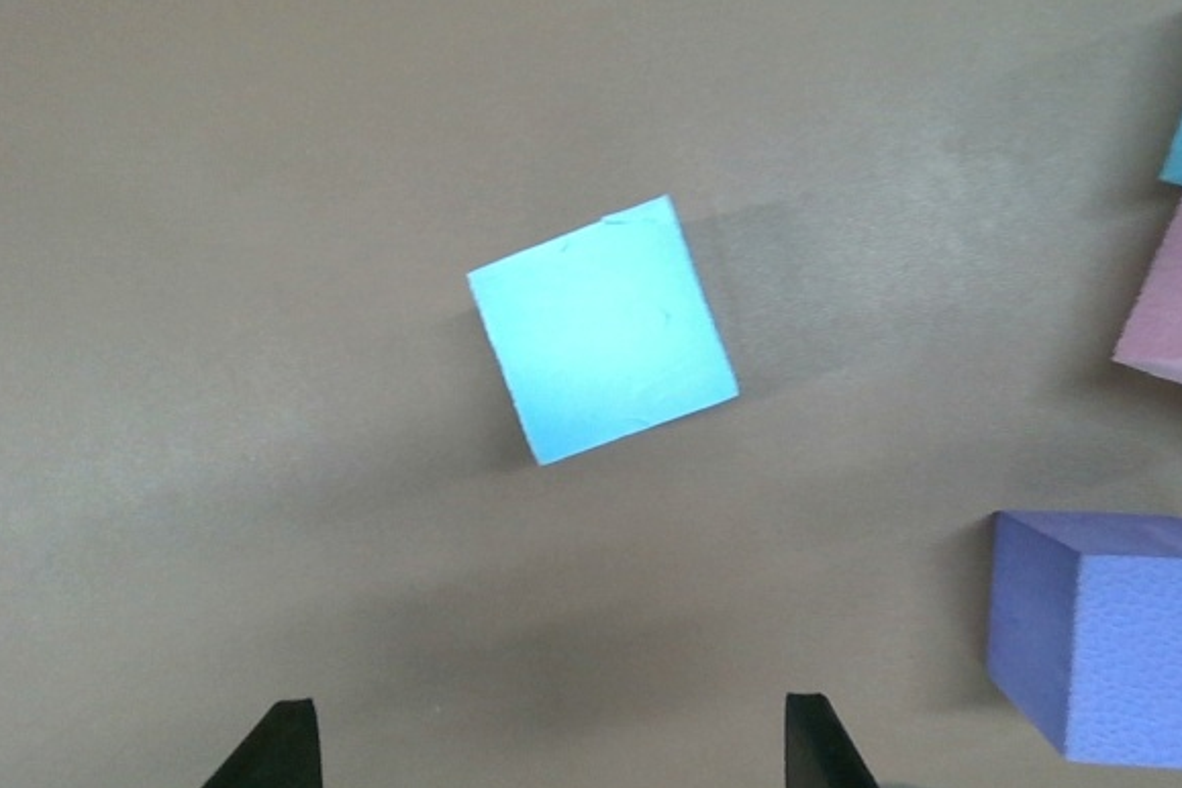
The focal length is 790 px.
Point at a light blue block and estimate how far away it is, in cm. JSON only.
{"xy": [601, 329], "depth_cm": 22.5}
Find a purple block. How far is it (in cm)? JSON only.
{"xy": [1121, 635], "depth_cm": 21.9}
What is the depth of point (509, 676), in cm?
29.7
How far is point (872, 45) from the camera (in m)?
0.262
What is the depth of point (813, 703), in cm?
14.3
